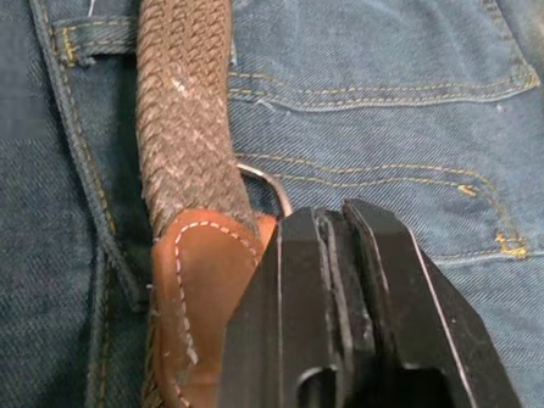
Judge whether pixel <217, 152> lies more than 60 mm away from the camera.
Yes.
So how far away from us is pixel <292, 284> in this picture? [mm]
64 mm.
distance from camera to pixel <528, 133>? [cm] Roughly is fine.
22 cm.
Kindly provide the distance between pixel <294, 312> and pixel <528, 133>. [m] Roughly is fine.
0.20 m.
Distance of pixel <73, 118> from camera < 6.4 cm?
No.
